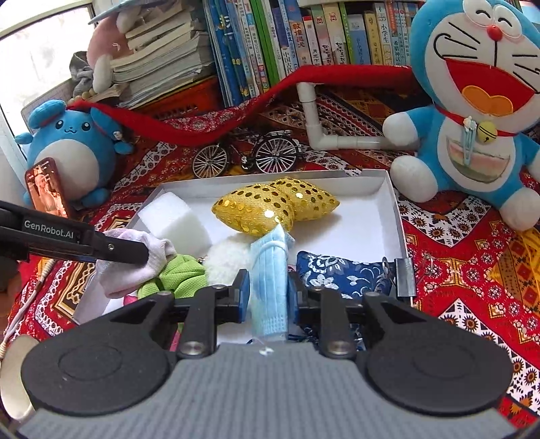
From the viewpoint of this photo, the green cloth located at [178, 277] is 18.9 centimeters away.
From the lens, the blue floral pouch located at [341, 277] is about 17.0 centimeters away.
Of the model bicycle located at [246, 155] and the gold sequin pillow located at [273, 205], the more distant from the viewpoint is the model bicycle.
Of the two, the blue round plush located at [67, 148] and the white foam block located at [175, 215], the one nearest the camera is the white foam block.
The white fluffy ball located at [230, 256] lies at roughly 20.0 centimeters from the camera.
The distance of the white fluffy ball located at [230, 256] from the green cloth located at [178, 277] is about 4.5 centimeters.
